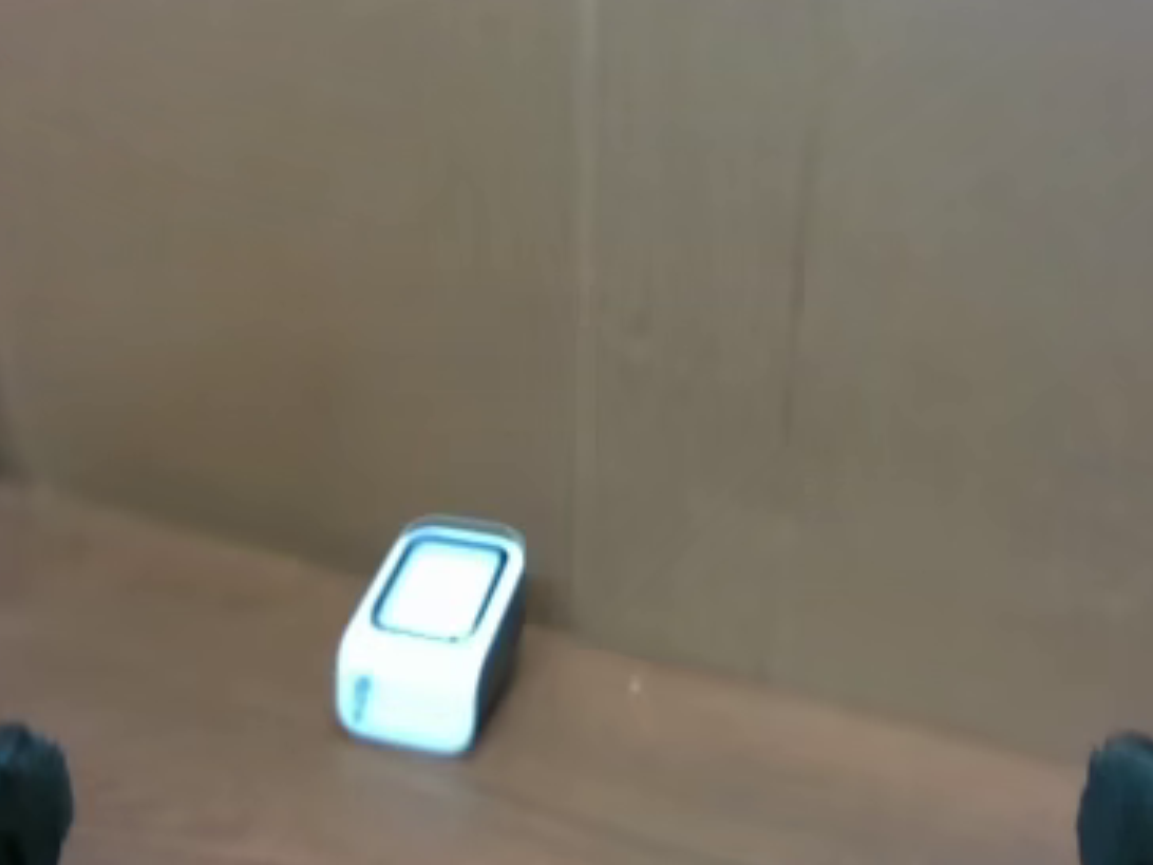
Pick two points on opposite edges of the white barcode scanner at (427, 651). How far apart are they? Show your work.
True size: about 14.9 cm
Endpoints: (410, 745), (452, 518)
Size in the image = sqrt((452 - 410)^2 + (745 - 518)^2) = 231 px
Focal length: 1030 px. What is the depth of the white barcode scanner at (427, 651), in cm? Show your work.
Depth = focal length * true size / size in the image = 1030 * 14.9 / 231 = 66.4 cm
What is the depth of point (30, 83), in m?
0.84
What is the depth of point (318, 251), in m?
0.75
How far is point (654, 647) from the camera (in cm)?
72.3
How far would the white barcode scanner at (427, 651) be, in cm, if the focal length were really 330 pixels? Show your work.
Depth = focal length * true size / size in the image = 330 * 14.9 / 231 = 21.3 cm
